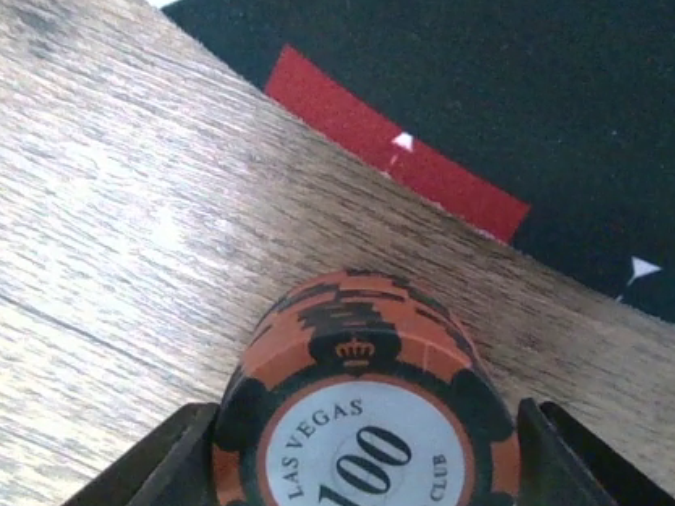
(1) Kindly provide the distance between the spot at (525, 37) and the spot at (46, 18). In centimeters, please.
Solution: About 7.2 centimeters
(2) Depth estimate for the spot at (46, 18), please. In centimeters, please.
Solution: About 9.6 centimeters
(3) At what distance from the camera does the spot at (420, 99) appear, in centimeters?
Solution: About 9.2 centimeters
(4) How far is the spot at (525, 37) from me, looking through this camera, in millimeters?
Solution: About 88 millimeters
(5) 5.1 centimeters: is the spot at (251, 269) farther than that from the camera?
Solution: Yes
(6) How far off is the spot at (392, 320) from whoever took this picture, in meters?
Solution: About 0.081 meters
